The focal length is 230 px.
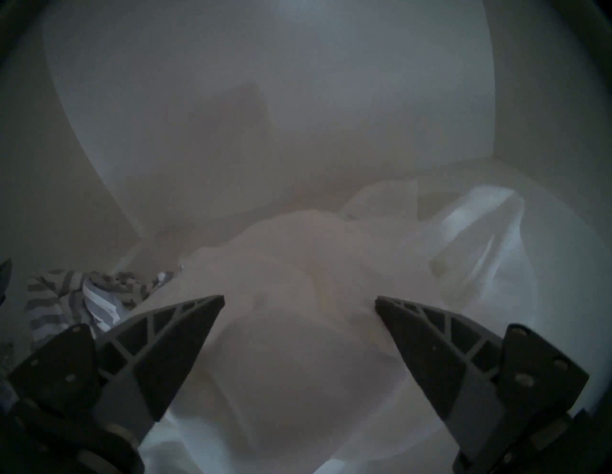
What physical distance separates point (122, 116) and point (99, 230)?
0.295 metres

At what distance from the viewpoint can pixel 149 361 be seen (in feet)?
0.198

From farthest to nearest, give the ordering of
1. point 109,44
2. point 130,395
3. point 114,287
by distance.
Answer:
point 109,44 → point 114,287 → point 130,395

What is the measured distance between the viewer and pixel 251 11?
33.8 cm

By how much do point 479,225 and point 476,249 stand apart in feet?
0.130

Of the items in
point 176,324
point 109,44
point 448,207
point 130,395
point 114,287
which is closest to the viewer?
point 130,395

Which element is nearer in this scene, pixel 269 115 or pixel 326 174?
pixel 269 115

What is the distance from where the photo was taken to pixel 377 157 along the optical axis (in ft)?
1.597

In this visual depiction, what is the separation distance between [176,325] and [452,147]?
57.6 cm

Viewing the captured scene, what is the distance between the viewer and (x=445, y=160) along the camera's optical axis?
0.480m

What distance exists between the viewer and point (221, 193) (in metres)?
0.557

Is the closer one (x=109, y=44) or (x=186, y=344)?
(x=186, y=344)

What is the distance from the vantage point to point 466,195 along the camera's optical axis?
0.815 ft

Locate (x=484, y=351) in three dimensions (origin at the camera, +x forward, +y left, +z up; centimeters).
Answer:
(6.0, -5.5, -3.5)

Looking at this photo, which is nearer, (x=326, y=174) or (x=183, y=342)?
(x=183, y=342)

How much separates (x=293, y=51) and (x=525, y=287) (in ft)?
1.589

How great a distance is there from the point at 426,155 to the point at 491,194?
260mm

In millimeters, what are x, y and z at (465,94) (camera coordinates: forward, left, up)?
(396, -322, 276)

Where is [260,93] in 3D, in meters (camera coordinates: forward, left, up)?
(0.424, 0.081, 0.269)

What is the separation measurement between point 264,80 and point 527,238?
495mm

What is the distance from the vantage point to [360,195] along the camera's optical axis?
1.448 ft

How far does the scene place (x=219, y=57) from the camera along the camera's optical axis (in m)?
0.386

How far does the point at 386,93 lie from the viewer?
413mm
